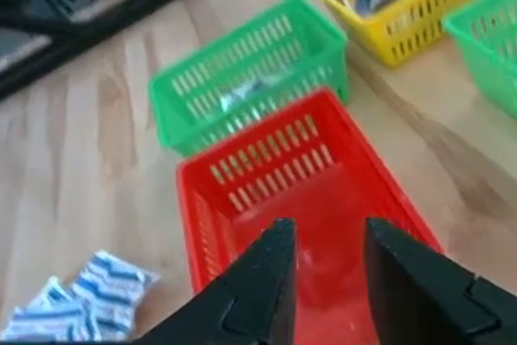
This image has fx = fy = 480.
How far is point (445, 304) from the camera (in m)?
0.068
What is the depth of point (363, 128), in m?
0.355
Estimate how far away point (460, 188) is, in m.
0.287
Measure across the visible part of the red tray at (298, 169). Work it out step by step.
Physical size ≈ 15.1 cm
Edges: (227, 138), (371, 344)
Size in pixels = √((371 - 227)² + (344 - 138)²) = 251 px
